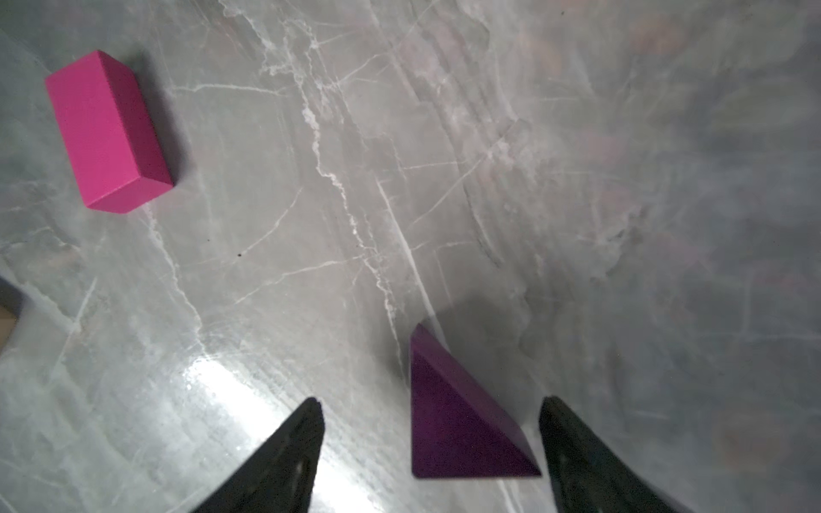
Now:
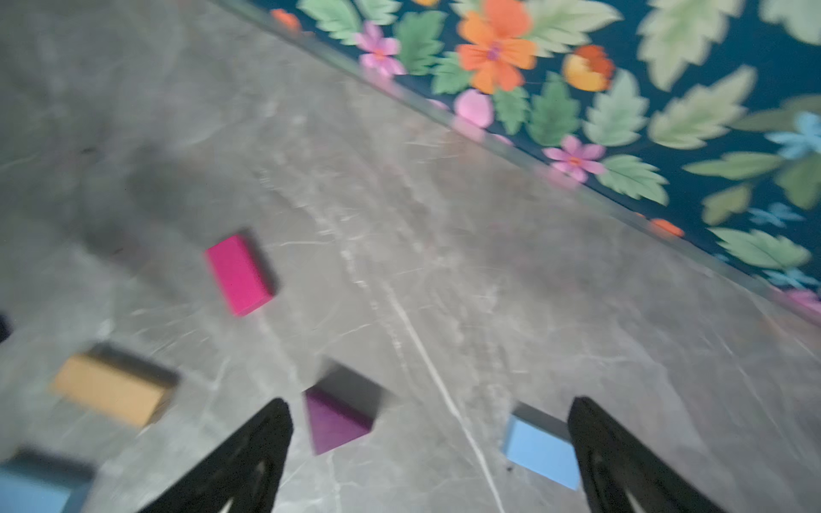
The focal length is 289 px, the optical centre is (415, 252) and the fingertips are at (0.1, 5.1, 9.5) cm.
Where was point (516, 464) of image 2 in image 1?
out of view
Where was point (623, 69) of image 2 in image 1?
out of view
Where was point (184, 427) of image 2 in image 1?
[29, 384]
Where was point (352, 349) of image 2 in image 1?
[304, 300]
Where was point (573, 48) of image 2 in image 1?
out of view
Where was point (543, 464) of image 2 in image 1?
out of view
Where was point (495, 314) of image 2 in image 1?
[611, 281]
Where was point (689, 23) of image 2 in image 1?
out of view
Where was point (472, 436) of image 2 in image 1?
out of view
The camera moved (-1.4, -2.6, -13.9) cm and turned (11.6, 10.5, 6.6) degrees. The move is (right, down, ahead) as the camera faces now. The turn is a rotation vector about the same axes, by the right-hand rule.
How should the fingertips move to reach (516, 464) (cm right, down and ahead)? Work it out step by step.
Match in image 1: out of view, so can't triangulate
Depth by eye ≈ 24.1 cm
Right of the camera ≈ 8.5 cm
Down from the camera ≈ 16.5 cm
Offset = (right, down, depth) - fingertips = (8.5, 16.5, 24.1) - (0.1, 5.1, 9.5) = (8.4, 11.4, 14.6) cm
Would closing now pinch that exact spot? no
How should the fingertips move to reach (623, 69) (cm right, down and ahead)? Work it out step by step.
Match in image 1: out of view, so can't triangulate
Depth by eye ≈ 21.9 cm
Right of the camera ≈ 15.8 cm
Down from the camera ≈ -13.0 cm
Offset = (right, down, depth) - fingertips = (15.8, -13.0, 21.9) - (0.1, 5.1, 9.5) = (15.7, -18.1, 12.4) cm
Would closing now pinch that exact spot? no
